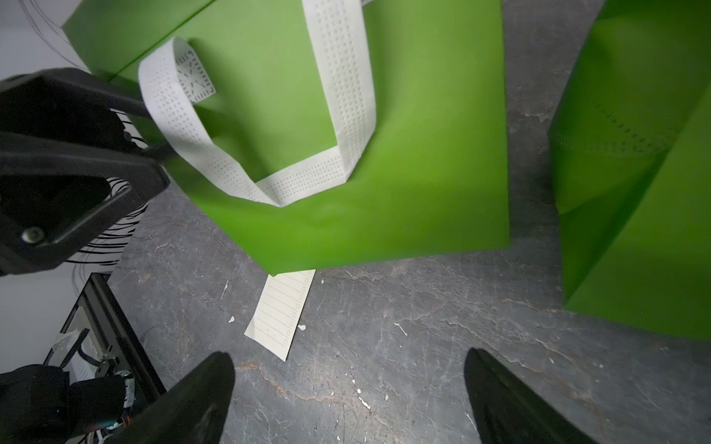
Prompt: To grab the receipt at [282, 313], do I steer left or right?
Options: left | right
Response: left

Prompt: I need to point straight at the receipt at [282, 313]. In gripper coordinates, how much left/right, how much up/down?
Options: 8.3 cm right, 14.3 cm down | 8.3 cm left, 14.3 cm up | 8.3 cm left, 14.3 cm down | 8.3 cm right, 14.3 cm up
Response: 8.3 cm left, 14.3 cm down

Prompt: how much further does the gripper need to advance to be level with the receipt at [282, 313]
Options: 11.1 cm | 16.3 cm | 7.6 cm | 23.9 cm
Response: 16.3 cm

